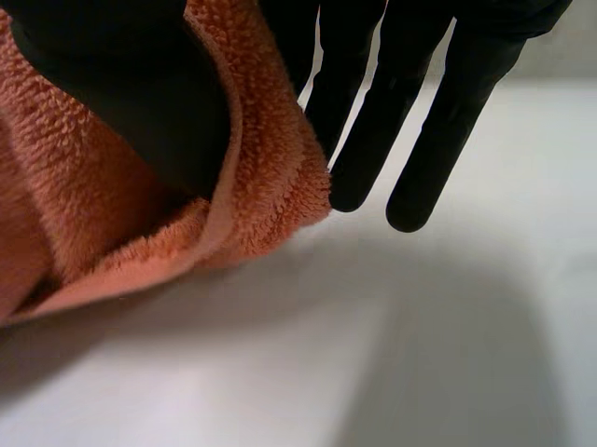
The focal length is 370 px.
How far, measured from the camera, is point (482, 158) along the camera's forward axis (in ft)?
0.925

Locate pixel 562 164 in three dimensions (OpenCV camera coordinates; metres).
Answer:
(0.193, -0.041, 0.263)

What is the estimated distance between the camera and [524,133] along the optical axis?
1.089ft

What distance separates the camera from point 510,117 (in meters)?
0.388

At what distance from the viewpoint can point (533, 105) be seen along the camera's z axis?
431mm

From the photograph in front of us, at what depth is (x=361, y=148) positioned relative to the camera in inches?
5.11

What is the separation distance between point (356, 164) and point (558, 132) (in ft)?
0.976

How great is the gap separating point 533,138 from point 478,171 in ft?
0.338

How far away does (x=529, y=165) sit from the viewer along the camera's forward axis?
0.870ft

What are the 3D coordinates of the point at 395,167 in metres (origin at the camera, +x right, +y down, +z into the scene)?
(0.080, -0.042, 0.290)

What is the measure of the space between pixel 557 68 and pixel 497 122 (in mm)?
266

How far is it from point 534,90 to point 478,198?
1.312 feet

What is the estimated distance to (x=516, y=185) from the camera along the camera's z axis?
0.783 ft

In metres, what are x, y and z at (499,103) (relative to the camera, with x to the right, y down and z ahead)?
(0.255, -0.146, 0.455)

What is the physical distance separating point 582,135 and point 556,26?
30.3 centimetres

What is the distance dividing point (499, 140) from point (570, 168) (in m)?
0.074

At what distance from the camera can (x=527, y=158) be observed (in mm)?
276

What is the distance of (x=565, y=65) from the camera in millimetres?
526
